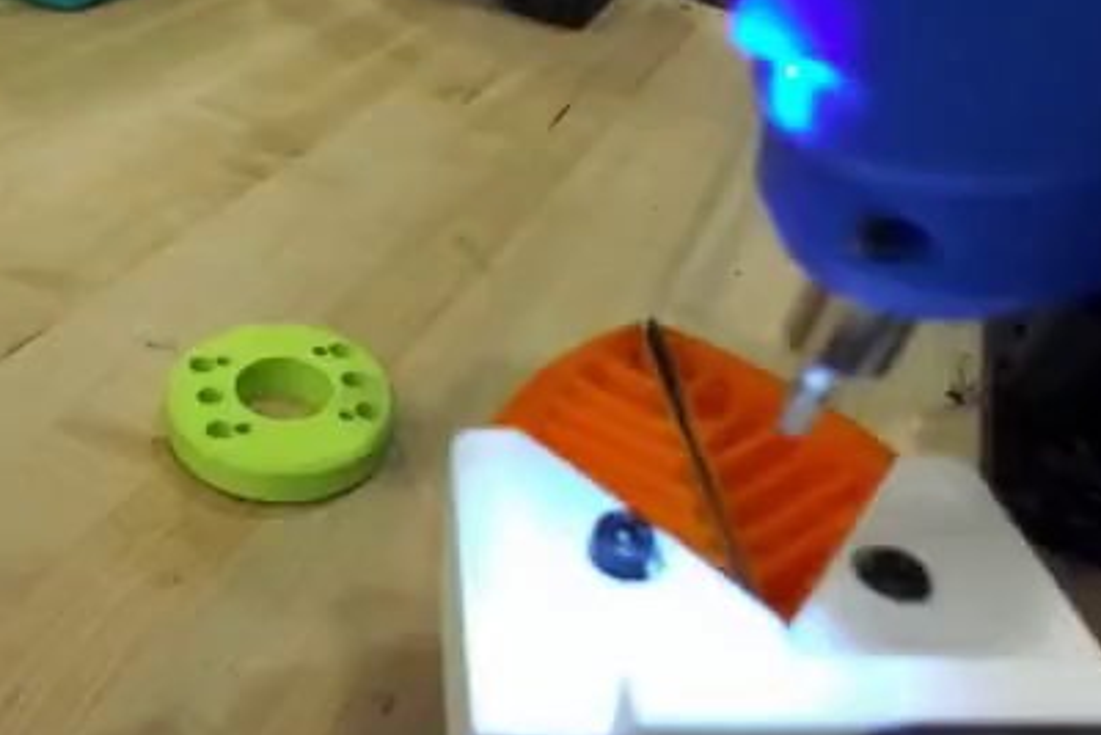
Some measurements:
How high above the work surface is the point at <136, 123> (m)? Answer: 0.000 m
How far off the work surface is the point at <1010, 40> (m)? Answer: 0.262 m
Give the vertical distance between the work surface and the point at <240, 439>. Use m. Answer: 0.020 m
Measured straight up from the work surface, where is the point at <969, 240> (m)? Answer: 0.246 m
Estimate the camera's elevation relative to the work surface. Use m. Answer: 0.281 m
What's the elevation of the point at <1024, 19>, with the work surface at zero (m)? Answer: 0.263 m
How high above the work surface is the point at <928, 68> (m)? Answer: 0.258 m
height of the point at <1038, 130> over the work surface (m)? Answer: 0.256 m
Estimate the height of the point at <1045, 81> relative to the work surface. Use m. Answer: 0.260 m
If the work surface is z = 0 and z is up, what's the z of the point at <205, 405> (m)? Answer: 0.019 m
